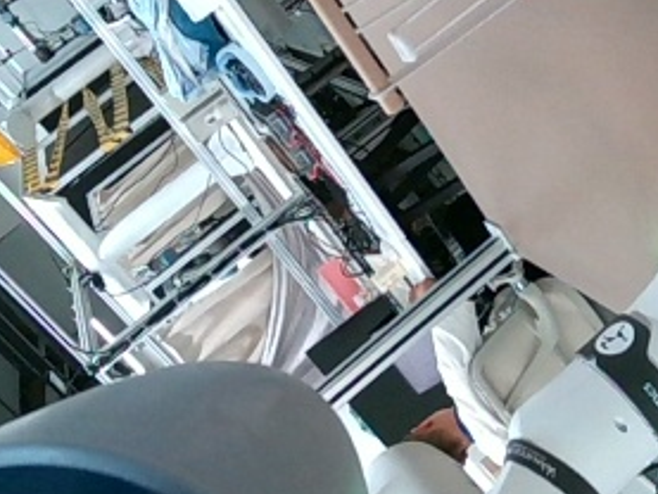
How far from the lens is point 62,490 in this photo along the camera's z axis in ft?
0.633

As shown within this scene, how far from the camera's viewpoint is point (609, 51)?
2.360 feet

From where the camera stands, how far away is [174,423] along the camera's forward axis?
0.139 meters

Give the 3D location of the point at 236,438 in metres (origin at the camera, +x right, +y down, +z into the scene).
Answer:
(-0.014, 0.029, 0.143)

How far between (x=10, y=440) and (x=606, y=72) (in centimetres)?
69.6

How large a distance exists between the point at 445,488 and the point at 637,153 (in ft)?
1.140

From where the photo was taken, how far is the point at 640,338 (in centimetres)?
78.1

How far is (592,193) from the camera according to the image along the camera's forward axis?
38.94 inches

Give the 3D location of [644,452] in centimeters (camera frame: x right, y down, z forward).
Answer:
(26.8, 17.4, 75.6)

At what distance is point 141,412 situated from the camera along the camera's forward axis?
0.142 metres

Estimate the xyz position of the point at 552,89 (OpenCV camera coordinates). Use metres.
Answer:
(0.220, -0.155, 0.884)

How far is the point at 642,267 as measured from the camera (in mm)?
1007

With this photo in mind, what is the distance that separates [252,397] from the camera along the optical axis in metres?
0.164

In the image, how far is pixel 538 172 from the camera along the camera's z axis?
3.635ft
